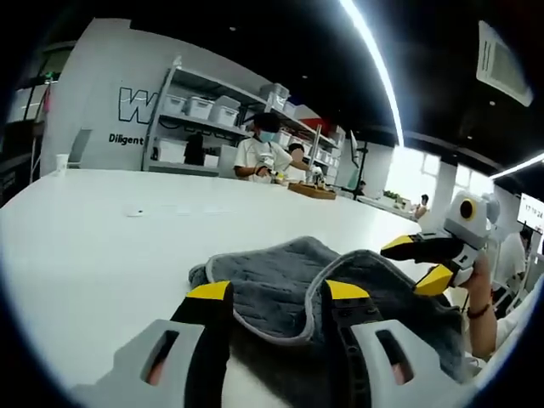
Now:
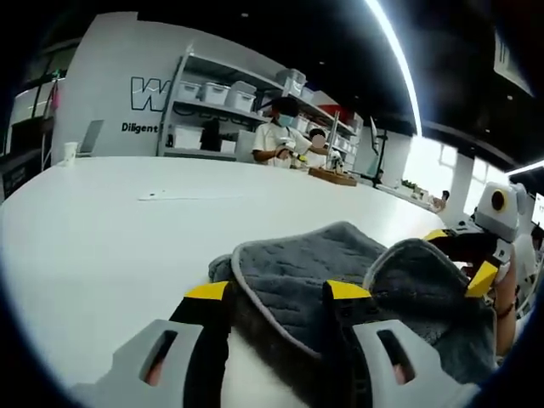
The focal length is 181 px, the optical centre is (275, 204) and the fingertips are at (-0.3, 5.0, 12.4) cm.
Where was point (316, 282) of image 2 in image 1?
[272, 286]
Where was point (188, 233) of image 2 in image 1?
[171, 245]
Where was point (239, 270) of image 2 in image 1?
[211, 276]
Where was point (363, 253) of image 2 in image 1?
[322, 264]
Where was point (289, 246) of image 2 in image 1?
[254, 257]
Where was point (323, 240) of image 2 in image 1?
[286, 253]
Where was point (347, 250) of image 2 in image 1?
[307, 261]
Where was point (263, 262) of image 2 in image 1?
[232, 270]
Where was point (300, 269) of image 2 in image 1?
[261, 276]
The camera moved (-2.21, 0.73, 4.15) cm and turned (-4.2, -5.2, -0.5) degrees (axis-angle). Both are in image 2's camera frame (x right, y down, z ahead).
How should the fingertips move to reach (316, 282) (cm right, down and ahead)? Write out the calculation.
Match in image 1: (272, 286)
Lens distortion: too large to triangulate
Depth by eye ≈ 14.5 cm
Right of the camera ≈ 3.6 cm
Down from the camera ≈ 6.9 cm
From the fingertips = (right, down, depth) - fingertips = (3.6, 6.9, 14.5) - (-0.3, 5.0, 12.4) = (3.9, 1.9, 2.1) cm
Is that point where the fingertips would close? no
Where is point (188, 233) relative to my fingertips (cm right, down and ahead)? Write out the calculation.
Match in image 1: (171, 245)
Lens distortion: too large to triangulate
Depth by eye ≈ 21.1 cm
Right of the camera ≈ -11.2 cm
Down from the camera ≈ 3.8 cm
From the fingertips = (right, down, depth) - fingertips = (-11.2, 3.8, 21.1) - (-0.3, 5.0, 12.4) = (-10.9, -1.2, 8.7) cm
Is that point where the fingertips would close? no
